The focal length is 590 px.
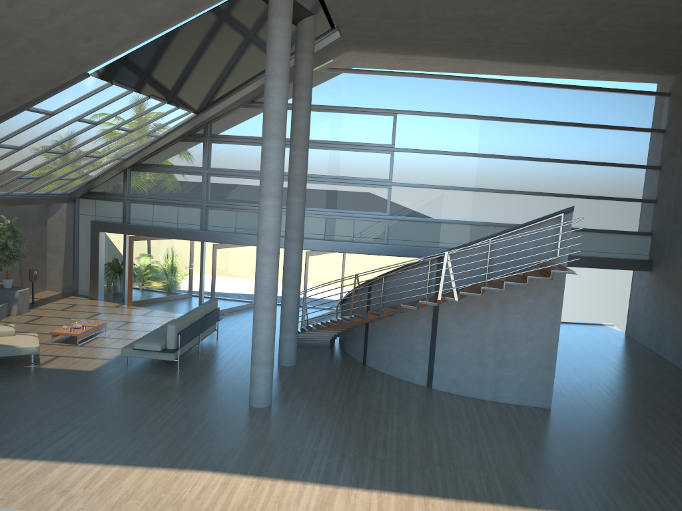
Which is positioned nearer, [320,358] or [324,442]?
[324,442]

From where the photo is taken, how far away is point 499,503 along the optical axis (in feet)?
23.7

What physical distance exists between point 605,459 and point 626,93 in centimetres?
1064

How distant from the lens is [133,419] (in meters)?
8.98

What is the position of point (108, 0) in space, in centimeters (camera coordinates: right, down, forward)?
(-300, -328, 762)

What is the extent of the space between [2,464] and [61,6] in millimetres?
5733

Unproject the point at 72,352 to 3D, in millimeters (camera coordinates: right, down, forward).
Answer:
(-5462, 1983, 12004)

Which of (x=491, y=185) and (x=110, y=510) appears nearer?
(x=110, y=510)

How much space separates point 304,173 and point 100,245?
812cm

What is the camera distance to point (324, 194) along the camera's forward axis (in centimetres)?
1564

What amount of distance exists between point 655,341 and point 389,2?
10937mm

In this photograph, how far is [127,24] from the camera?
27.8 ft

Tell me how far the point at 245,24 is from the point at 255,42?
3.55ft

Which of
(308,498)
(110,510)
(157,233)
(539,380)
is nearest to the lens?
(110,510)

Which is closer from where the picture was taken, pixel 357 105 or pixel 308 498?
pixel 308 498

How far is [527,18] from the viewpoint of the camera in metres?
11.2

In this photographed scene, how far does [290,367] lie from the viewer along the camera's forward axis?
39.3 ft

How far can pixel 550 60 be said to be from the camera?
47.6 feet

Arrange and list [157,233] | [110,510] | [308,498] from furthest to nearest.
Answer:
1. [157,233]
2. [308,498]
3. [110,510]

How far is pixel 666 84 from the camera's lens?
15.9 meters

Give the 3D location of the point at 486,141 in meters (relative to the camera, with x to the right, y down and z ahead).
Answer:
(3.81, -2.99, 15.45)

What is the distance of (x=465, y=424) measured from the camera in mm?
9645

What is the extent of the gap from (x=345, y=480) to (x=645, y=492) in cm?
394
